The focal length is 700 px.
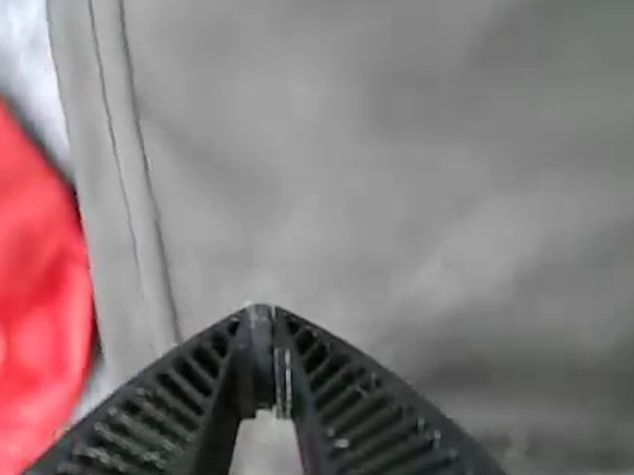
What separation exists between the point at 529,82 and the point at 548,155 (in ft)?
0.06

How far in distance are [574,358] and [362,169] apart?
0.251ft

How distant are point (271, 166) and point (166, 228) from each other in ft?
0.11

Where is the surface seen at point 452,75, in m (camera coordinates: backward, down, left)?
(-0.175, -0.040, -0.034)

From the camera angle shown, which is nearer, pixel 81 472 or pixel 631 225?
pixel 81 472

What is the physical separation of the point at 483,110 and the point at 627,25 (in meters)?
0.04

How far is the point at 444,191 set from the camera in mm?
183

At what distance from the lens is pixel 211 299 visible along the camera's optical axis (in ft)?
0.63

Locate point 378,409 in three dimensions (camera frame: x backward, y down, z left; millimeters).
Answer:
(-101, 24, -9)

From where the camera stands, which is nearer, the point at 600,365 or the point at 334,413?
the point at 334,413

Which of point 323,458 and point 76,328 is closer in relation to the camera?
point 323,458

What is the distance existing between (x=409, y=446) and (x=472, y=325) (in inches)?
4.04

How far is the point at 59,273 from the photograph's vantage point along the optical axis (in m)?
0.18

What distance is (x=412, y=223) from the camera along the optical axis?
0.19 meters

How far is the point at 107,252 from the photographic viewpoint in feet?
0.61

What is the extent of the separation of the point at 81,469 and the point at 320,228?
0.354 ft

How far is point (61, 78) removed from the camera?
0.576 ft

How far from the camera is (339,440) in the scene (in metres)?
0.09

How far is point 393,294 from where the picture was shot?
19.0 centimetres

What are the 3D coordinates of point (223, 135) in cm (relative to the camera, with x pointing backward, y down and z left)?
(-18.1, -2.6, 2.4)

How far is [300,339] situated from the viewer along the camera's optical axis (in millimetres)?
121
